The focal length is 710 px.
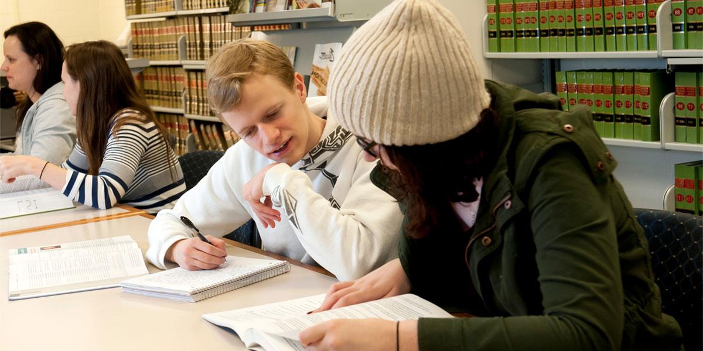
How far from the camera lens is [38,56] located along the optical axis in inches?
124

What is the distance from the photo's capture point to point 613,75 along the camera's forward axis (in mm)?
2756

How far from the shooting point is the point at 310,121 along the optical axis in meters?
1.53

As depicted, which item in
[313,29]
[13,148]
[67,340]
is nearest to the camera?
[67,340]

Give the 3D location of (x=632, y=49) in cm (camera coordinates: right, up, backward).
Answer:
(103, 46, -262)

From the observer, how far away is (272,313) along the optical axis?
1140mm

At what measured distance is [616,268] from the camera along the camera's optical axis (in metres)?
0.82

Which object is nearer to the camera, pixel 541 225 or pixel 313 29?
pixel 541 225

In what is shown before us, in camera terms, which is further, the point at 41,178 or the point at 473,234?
the point at 41,178

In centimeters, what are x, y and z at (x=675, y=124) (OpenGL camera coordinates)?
(119, 19, -261)

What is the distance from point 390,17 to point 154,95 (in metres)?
4.86

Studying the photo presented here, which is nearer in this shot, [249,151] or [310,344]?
[310,344]

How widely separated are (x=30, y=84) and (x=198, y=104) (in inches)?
68.4

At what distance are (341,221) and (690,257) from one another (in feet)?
1.92

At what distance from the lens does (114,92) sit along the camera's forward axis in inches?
93.7

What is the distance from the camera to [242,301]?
49.9 inches

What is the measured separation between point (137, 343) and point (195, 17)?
3.99 meters

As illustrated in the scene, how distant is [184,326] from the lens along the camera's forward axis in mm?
1158

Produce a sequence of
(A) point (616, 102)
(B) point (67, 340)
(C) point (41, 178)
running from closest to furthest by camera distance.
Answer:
1. (B) point (67, 340)
2. (C) point (41, 178)
3. (A) point (616, 102)

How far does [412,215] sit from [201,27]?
3981 millimetres

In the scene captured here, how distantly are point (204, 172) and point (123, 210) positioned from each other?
1.23 feet

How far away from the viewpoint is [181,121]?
5.29 metres

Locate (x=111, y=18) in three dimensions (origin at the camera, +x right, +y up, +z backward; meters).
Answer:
(-2.09, 1.37, -6.19)
